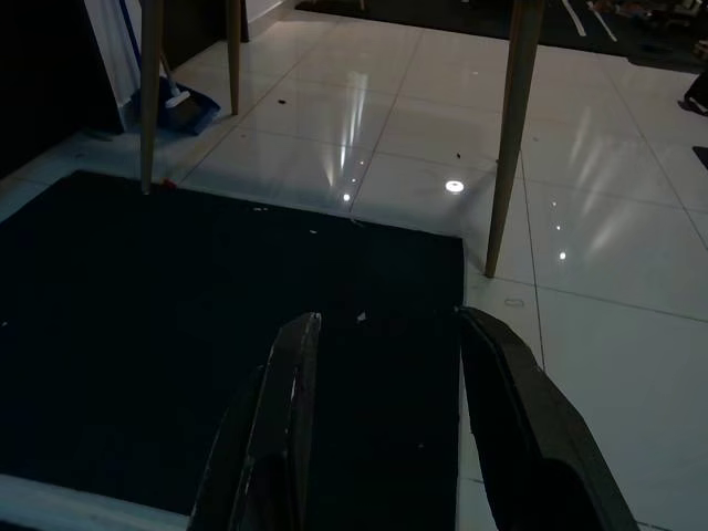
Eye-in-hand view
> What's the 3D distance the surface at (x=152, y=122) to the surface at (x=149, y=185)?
Roughly 0.21 metres
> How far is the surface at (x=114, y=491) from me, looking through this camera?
Roughly 0.79 metres
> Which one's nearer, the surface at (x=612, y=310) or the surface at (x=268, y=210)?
The surface at (x=612, y=310)
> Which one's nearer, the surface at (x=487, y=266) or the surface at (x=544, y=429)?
The surface at (x=544, y=429)
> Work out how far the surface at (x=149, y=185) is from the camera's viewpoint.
Roughly 1.42 metres
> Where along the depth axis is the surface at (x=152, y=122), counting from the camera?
Roughly 1.30 metres
